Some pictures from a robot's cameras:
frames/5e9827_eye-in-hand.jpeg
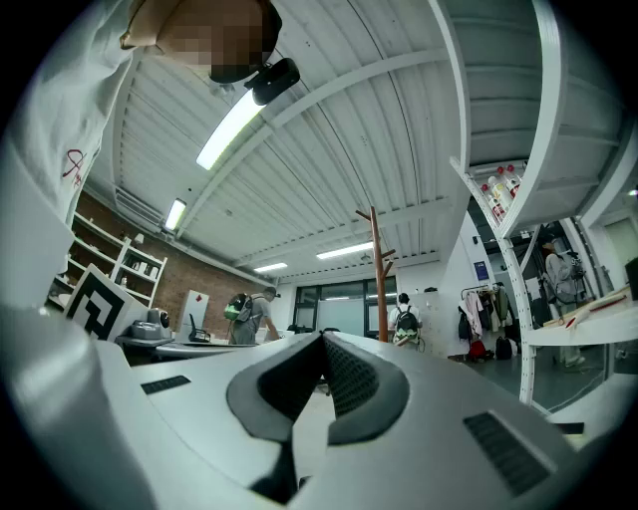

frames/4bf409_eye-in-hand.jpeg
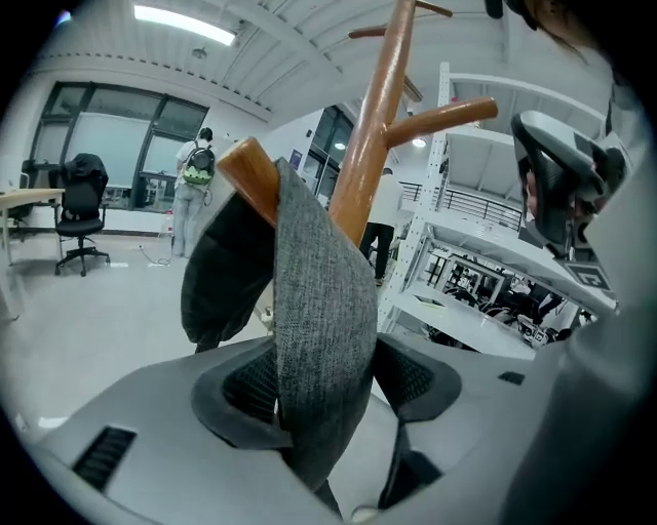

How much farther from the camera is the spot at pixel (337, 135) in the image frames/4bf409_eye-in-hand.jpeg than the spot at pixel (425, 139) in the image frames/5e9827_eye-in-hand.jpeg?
2.72 m
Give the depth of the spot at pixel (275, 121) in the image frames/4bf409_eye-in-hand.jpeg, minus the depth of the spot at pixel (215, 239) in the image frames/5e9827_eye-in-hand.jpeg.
-1.08 m
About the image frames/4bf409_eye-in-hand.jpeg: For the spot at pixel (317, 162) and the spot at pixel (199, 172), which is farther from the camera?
The spot at pixel (317, 162)
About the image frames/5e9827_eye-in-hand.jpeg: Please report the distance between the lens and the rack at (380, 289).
0.56 m
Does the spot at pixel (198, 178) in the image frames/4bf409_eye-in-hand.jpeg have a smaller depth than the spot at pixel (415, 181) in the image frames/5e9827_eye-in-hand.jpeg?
Yes
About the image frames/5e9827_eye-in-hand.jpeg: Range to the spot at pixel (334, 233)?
2.77 m
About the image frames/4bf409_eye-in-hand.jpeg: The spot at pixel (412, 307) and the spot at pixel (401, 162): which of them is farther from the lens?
The spot at pixel (401, 162)
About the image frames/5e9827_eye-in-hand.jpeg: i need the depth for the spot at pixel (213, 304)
3.86 m
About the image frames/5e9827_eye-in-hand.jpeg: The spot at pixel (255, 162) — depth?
1.72 m
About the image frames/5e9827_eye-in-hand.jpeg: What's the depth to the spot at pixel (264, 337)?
2.43 m
